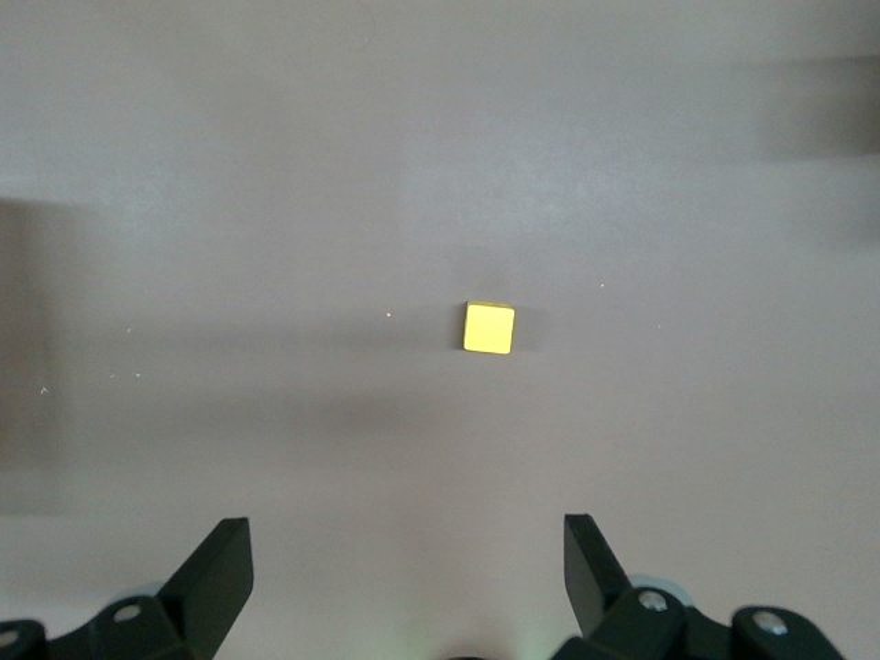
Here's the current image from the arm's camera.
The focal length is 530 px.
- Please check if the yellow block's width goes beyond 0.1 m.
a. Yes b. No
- b
